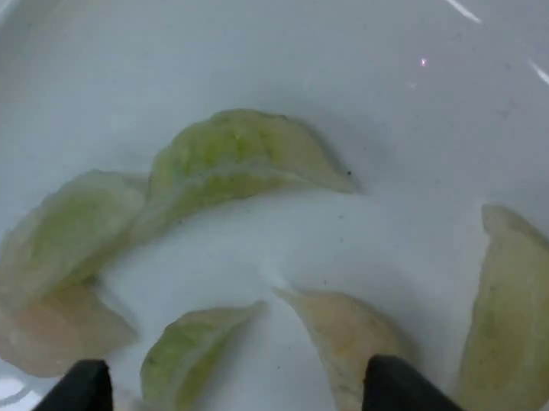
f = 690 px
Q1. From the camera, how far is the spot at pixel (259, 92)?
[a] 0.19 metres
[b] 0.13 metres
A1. [a]

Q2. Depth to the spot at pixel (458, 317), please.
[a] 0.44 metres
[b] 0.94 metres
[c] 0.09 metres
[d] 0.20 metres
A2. [d]

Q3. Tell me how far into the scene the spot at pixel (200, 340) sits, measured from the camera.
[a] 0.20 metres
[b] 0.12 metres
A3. [a]

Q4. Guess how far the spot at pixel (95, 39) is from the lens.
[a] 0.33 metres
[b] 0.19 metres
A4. [b]

